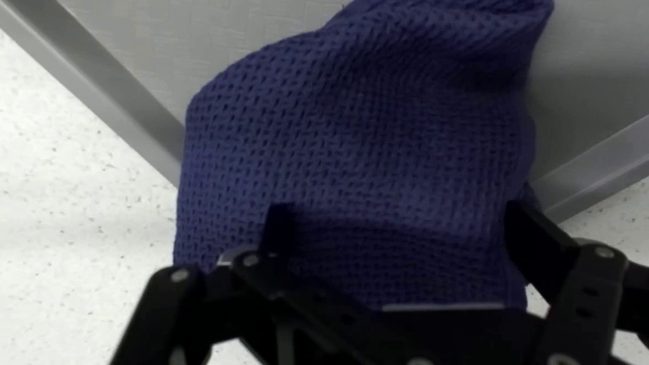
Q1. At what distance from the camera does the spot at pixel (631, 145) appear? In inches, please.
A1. 7.9 in.

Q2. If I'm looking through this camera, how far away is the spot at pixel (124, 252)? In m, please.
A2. Close to 0.240 m.

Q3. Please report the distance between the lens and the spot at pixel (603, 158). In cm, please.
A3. Depth: 20.6 cm.

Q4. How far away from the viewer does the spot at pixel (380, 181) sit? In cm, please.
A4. Its depth is about 15.2 cm.

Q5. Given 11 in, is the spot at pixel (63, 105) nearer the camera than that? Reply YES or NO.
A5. YES

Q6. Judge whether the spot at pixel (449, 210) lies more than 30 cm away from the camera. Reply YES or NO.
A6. NO

